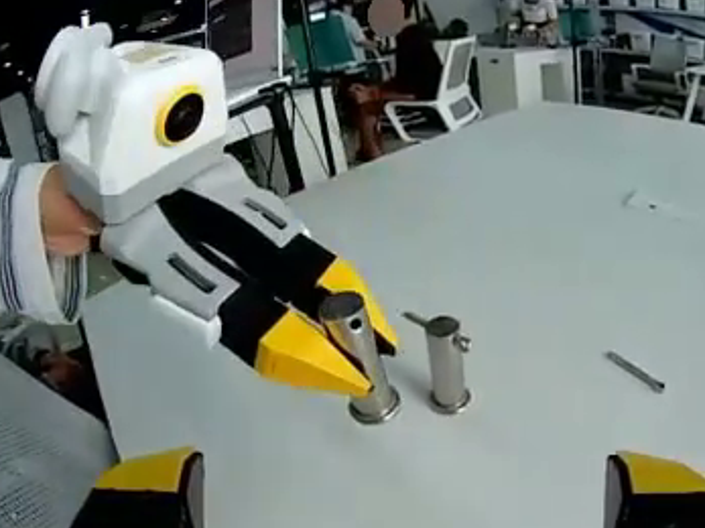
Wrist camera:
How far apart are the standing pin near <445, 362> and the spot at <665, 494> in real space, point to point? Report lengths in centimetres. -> 18 cm
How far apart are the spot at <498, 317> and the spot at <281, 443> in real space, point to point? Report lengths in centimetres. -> 19 cm
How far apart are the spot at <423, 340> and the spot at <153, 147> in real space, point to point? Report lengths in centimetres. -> 24 cm
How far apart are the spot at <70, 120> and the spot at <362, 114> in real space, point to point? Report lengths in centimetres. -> 232 cm
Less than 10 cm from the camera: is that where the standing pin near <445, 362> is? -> nope
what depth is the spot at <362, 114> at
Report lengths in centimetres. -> 232 cm
